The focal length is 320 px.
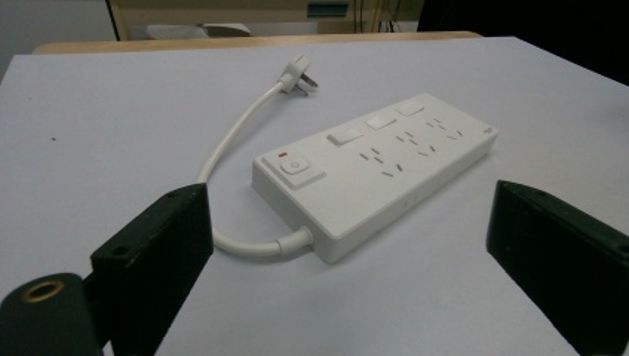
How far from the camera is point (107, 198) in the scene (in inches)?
8.43

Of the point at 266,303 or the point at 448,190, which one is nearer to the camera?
the point at 266,303

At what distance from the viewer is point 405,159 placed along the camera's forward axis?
0.24 meters

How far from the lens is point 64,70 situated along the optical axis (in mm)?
333

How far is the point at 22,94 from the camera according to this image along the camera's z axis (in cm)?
29.4

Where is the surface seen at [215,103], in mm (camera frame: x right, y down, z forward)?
(-98, -75, 319)

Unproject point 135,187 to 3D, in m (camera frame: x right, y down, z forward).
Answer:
(-0.125, 0.007, 0.224)

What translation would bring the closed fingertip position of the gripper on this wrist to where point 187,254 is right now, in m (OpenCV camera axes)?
(-0.042, 0.012, -0.030)

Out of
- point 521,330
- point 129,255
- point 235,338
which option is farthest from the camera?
point 521,330

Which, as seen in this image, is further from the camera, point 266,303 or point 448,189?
point 448,189

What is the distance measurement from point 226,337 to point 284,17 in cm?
157.5

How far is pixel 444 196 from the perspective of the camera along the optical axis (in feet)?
0.84

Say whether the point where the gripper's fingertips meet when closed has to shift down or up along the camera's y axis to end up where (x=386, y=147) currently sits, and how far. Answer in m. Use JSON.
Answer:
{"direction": "up", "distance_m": 0.032}

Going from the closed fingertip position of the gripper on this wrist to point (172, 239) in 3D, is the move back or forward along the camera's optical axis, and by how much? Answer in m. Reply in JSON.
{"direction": "back", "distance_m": 0.037}

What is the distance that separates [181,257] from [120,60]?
1.218ft

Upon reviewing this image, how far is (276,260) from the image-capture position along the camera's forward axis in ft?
0.64

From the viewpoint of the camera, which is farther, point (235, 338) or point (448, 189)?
point (448, 189)

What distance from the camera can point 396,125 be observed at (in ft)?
0.92

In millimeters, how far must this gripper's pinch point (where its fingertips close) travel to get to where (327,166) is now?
114

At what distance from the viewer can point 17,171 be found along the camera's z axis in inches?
8.77

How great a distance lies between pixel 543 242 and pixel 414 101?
263mm

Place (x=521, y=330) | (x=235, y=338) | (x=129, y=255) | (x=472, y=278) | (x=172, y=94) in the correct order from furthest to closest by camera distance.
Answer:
(x=172, y=94) > (x=472, y=278) > (x=521, y=330) > (x=235, y=338) > (x=129, y=255)

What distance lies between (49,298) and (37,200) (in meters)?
0.20

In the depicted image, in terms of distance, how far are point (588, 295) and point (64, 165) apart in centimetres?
29.3

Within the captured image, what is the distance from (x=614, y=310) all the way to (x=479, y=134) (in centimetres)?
25.0

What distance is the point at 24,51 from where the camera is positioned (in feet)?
3.80

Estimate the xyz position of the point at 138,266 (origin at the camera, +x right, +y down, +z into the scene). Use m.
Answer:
(-0.035, 0.018, 0.064)
